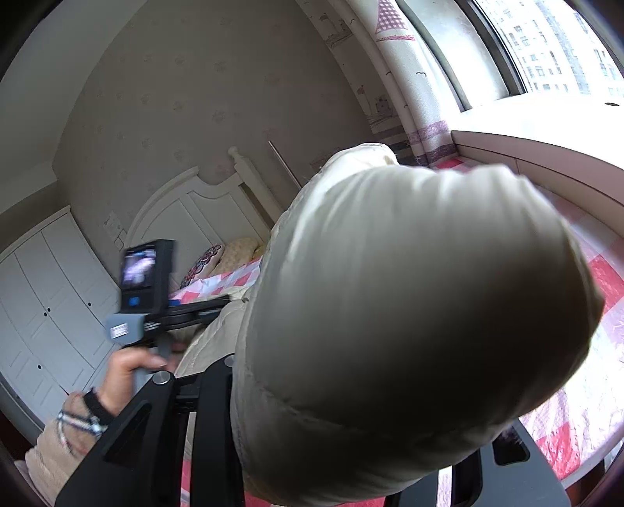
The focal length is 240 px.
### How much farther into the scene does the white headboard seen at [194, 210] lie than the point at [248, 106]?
28.8 cm.

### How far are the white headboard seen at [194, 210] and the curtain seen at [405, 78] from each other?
132.9 cm.

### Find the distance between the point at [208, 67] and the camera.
92.0 cm.

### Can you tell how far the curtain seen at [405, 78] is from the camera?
37.5 cm.

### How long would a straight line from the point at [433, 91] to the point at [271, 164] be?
94.7 cm.

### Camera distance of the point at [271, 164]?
118.3 cm.

